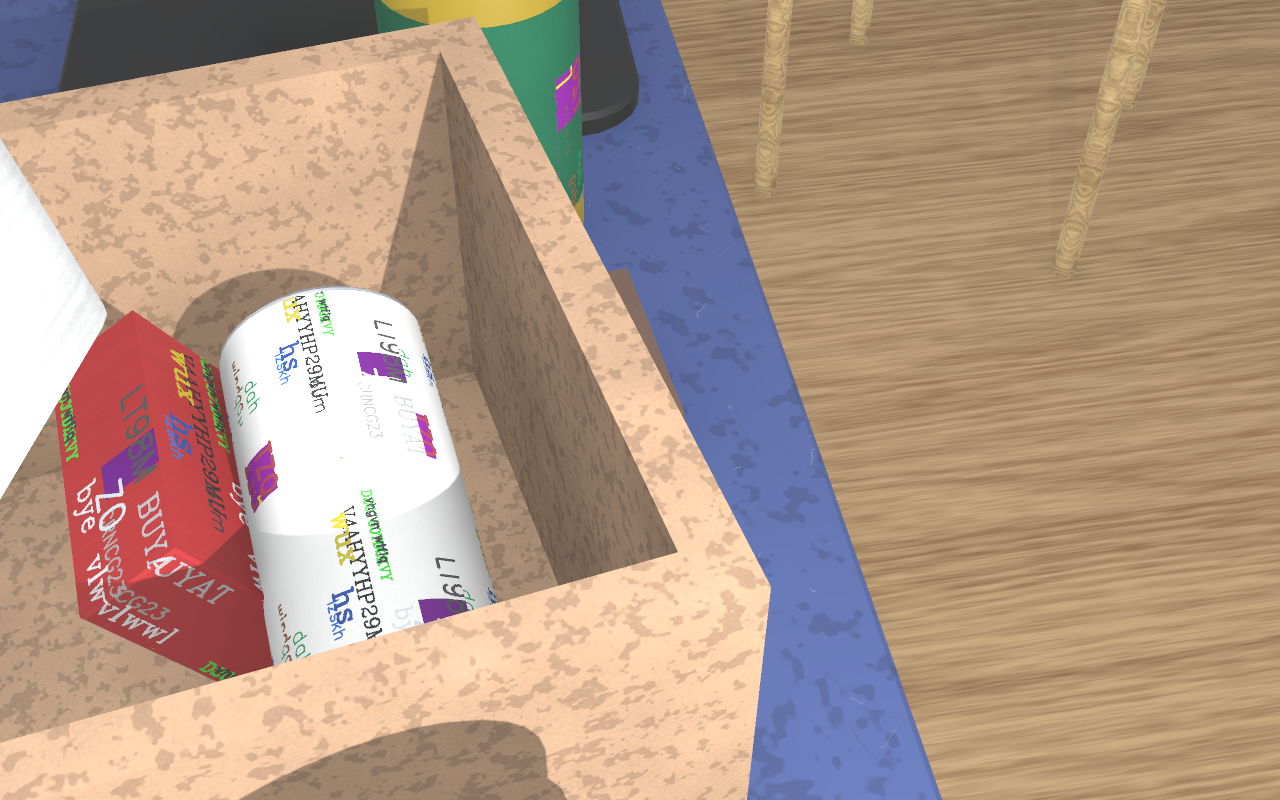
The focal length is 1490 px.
the point at 776,577 depth (from camera) ... 41.7 centimeters.
the point at 398,544 distance from viewpoint ... 33.3 centimeters.
depth to the point at 903,260 ... 179.4 centimeters.
camera-nearest of the point at 614,264 and the point at 804,94 ... The point at 614,264.
camera depth of the point at 261,290 ... 41.9 centimeters.
camera depth of the point at 864,51 ... 210.9 centimeters.
the point at 903,260 / the point at 261,290 distance ... 144.5 centimeters.
measured distance the point at 864,51 to the point at 804,94 ... 14.1 centimeters.
